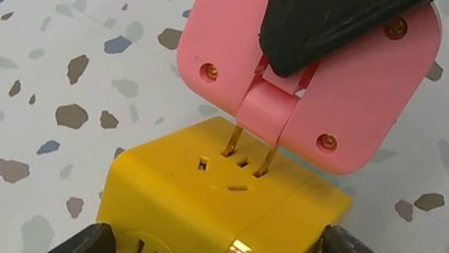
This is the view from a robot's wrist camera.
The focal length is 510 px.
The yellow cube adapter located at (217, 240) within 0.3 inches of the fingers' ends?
nope
